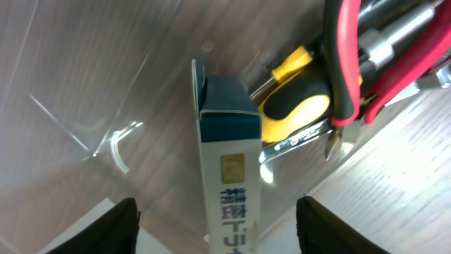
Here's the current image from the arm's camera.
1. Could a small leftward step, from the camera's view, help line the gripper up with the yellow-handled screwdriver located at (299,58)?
no
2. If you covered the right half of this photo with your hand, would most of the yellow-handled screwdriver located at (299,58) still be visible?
no
